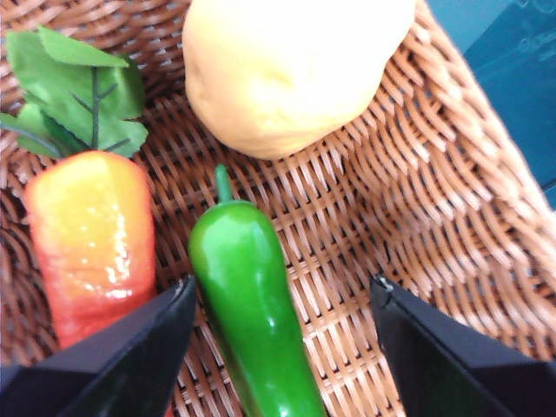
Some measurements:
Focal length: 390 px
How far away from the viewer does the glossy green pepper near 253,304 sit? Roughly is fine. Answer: About 13 centimetres
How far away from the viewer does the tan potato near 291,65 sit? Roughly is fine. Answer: About 11 centimetres
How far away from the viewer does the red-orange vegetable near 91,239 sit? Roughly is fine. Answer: About 12 centimetres
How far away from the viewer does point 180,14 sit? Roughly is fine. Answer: About 16 centimetres
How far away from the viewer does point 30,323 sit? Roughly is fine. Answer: About 14 centimetres
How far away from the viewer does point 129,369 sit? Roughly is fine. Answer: About 8 centimetres
